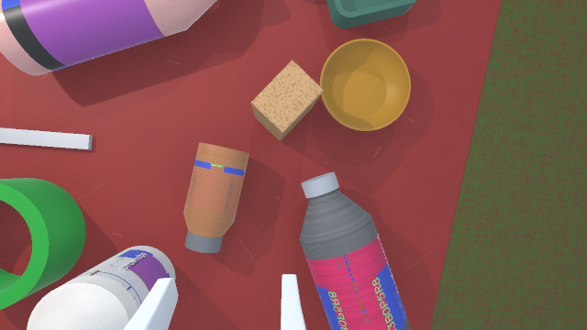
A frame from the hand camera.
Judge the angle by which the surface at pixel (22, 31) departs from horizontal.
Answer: 24 deg
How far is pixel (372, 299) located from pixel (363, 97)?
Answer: 177 mm
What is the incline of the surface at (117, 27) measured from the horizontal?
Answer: 54 deg
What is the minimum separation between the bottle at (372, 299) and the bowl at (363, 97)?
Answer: 42 mm
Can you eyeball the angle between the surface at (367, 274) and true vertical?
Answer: 77 deg
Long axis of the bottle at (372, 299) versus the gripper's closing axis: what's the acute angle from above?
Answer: 72 deg
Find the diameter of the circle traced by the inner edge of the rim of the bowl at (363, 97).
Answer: 79 mm
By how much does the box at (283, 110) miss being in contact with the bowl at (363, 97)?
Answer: 7 mm
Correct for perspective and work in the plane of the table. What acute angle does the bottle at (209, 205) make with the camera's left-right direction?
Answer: 78 deg
